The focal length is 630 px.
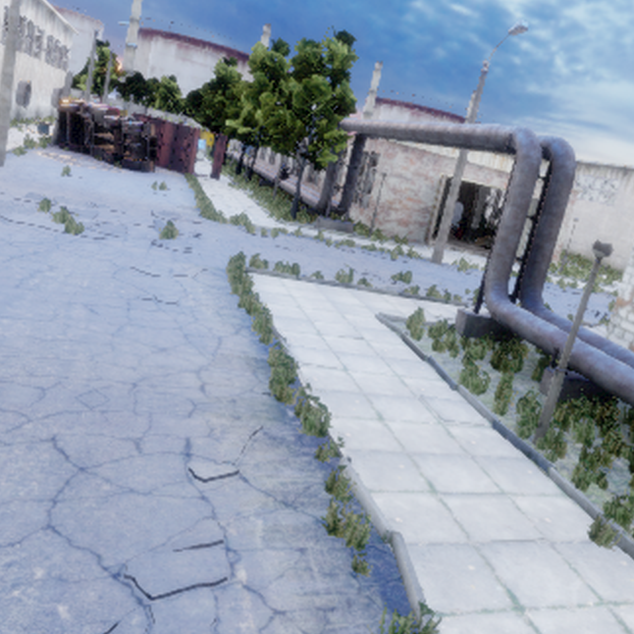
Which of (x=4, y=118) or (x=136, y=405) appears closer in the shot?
(x=136, y=405)

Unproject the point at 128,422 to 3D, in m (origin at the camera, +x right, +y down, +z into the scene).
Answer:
(-2.18, 1.25, 7.94)

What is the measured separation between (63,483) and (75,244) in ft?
36.5

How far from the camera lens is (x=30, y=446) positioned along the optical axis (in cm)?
706

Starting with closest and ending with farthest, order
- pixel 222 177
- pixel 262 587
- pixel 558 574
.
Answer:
pixel 262 587 < pixel 558 574 < pixel 222 177

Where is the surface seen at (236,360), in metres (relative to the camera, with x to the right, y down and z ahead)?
(-1.24, 0.69, 10.56)

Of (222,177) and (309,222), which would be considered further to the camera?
(222,177)

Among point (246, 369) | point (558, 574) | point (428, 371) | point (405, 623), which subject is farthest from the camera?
point (428, 371)

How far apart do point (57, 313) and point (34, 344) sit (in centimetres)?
162

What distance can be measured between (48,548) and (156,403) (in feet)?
10.2

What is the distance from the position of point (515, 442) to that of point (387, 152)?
25638mm

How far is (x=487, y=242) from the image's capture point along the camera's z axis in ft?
135

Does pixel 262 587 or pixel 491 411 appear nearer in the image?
pixel 262 587

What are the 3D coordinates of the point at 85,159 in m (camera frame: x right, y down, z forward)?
(-12.87, -9.03, 37.65)

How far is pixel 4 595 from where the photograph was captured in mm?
5026

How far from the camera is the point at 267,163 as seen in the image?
65.9 metres

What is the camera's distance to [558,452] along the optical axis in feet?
30.4

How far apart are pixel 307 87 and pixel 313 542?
26.3 m

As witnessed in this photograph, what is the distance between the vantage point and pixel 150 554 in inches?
222

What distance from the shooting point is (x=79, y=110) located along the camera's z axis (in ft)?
132

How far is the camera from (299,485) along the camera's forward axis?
23.7 feet

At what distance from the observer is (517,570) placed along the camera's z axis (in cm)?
634

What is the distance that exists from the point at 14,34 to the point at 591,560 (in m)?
27.8
